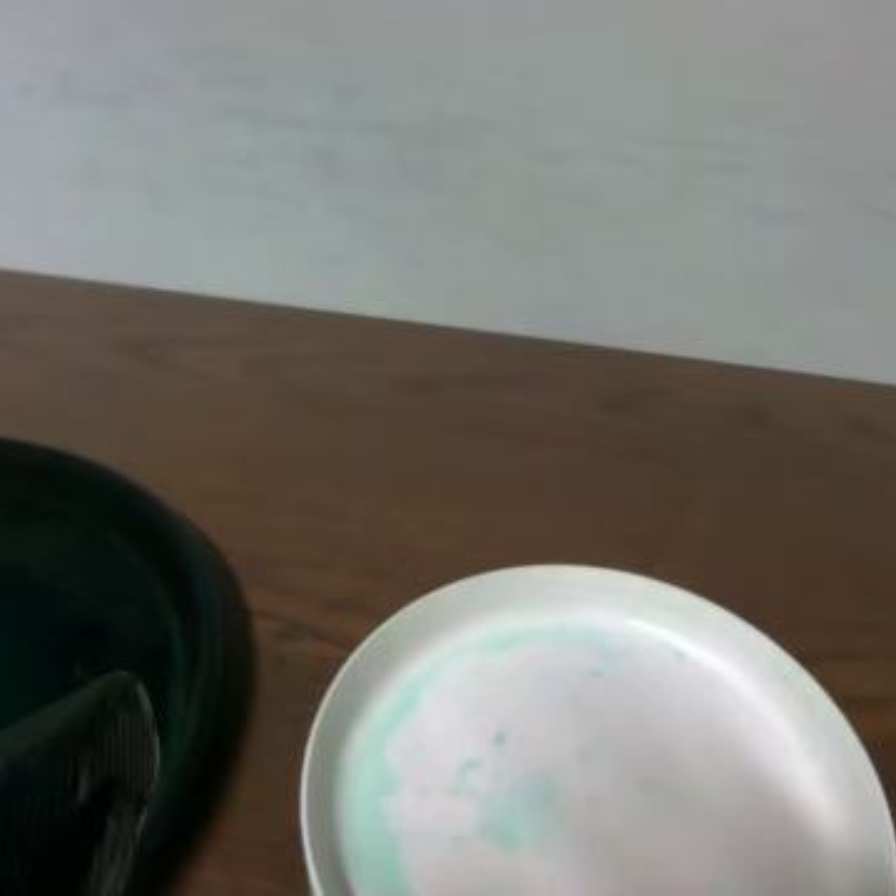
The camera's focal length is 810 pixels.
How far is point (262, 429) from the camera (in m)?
0.469
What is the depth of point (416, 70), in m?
0.538
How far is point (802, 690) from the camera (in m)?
0.293
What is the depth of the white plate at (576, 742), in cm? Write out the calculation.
Real size ≈ 18.2 cm
Opposite edges: (312, 730), (849, 730)
Apparent size = 849 - 312 = 537 px
Distance from the camera = focal length * real size / apparent size = 810 * 18.2 / 537 = 27.5 cm
